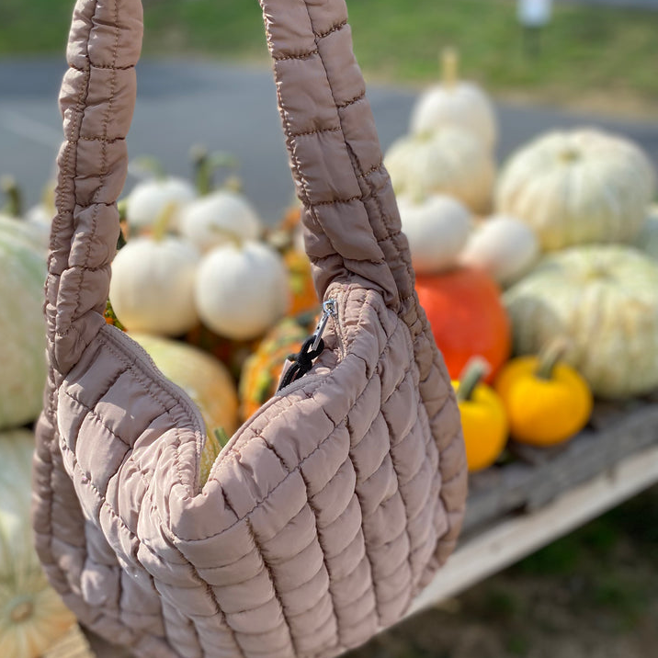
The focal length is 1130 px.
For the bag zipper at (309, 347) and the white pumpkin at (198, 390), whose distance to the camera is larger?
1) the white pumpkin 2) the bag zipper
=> 1)
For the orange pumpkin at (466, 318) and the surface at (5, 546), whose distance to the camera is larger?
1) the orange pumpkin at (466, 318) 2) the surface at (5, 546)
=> 1)
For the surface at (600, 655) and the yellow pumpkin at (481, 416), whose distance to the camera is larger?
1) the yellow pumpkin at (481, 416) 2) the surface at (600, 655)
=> 2)
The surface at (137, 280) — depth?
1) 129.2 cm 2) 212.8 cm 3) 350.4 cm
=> 1)
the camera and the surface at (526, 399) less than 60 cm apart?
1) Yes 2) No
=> 2)
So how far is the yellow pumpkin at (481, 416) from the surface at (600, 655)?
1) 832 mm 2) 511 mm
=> 2)
